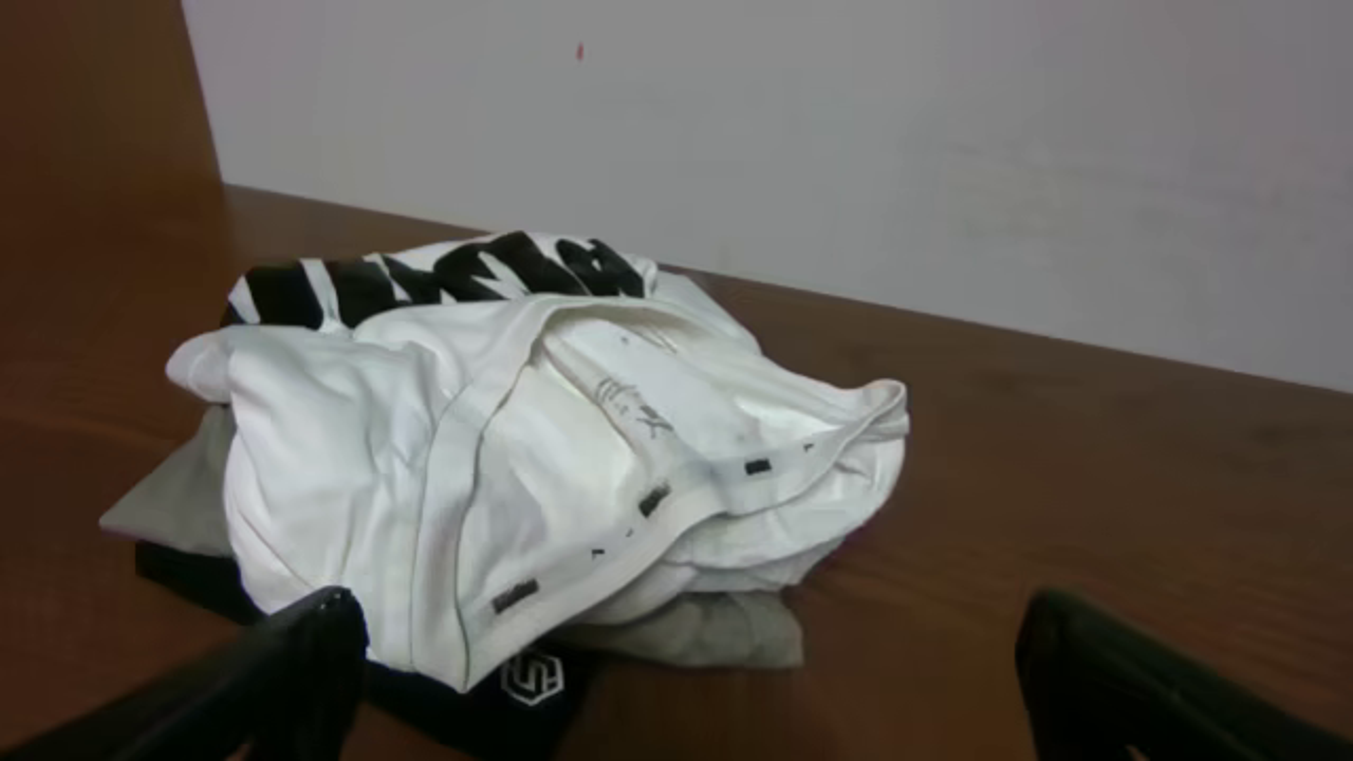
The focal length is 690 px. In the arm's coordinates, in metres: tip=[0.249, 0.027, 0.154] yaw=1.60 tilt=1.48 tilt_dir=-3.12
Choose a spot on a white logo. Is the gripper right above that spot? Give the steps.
White logo: at (529, 677)
Spot straight below the gripper: below the image
Offset right in the image ≈ -0.035 m
Offset up in the image ≈ 0.085 m
Image right, in the arm's axes = (cos(yaw), sin(yaw)) = (cos(1.60), sin(1.60)) = (-0.029, 1.000)
Image up, in the arm's axes = (-sin(yaw), cos(yaw)) = (-1.000, -0.029)
Move = offset right · image right + offset up · image up = -0.035 · (-0.029, 1.000) + 0.085 · (-1.000, -0.029) = (-0.084, -0.037) m
New position = tip + move = (0.249, 0.027) + (-0.084, -0.037) = (0.165, -0.010) m
Distance to move = √((-0.084)² + (-0.037)²) = 0.092 m
Lined up (within 0.02 m)? 0.092 ≥ 0.02, so no
